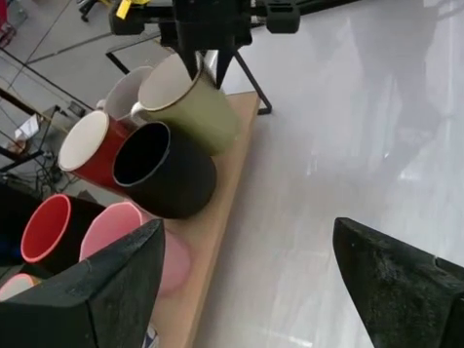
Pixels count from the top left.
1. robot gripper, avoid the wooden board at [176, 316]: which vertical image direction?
Up
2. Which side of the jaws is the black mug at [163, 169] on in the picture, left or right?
Left
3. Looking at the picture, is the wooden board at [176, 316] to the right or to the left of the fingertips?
Left
